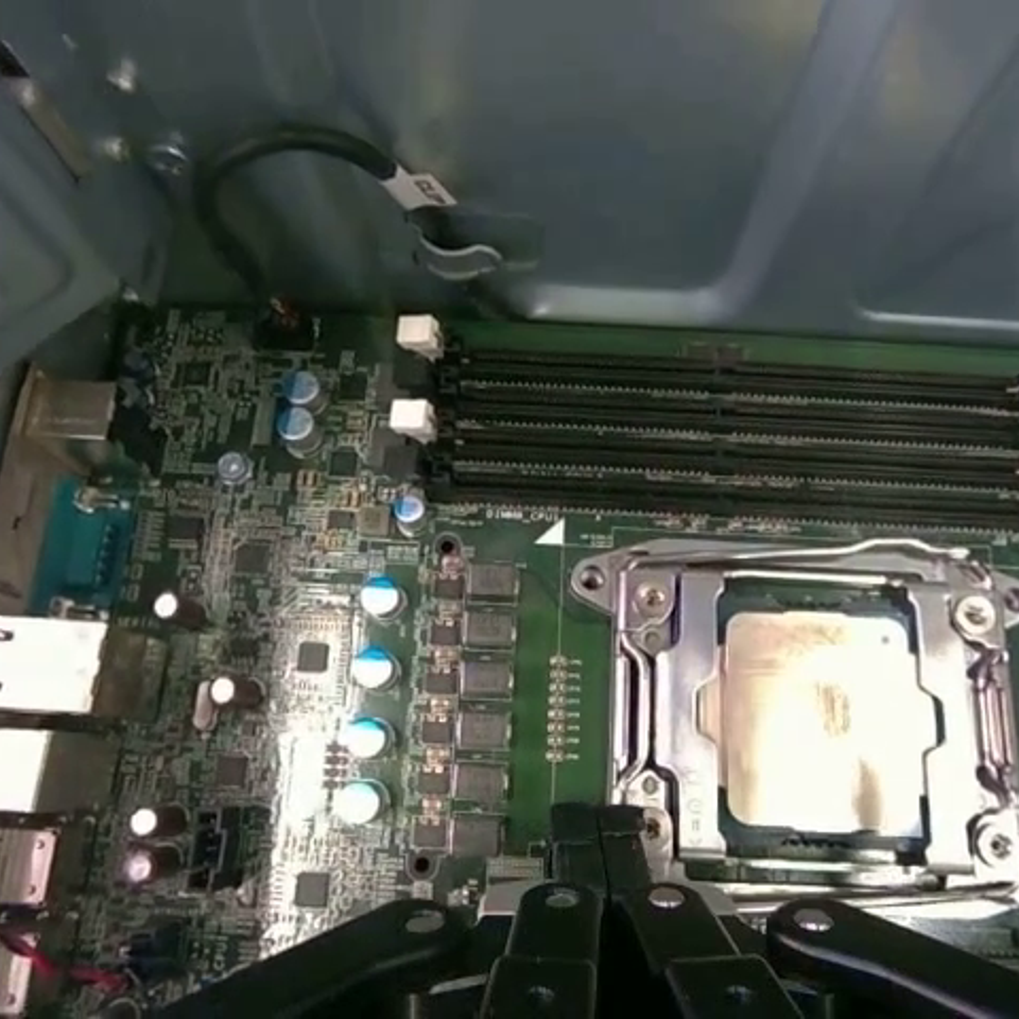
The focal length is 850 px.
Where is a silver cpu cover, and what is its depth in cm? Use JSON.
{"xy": [812, 733], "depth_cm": 16.9}
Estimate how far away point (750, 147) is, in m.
0.15
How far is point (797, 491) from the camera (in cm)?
19.0
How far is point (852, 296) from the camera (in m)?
0.19
